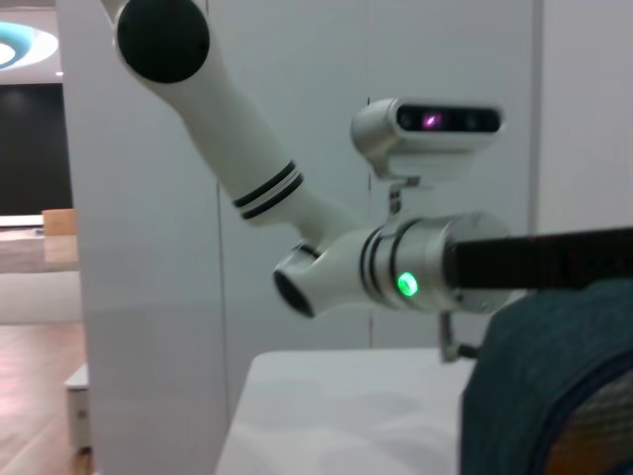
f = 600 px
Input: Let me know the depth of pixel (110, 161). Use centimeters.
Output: Its depth is about 141.5 cm.
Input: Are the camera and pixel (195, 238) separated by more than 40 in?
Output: Yes
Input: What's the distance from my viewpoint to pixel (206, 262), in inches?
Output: Depth: 57.1 in.
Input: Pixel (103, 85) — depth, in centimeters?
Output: Pixel (103, 85) sits about 137.6 cm away.
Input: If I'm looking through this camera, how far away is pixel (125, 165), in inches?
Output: About 55.7 in.
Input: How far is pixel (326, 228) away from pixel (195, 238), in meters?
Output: Best guess: 1.011 m.
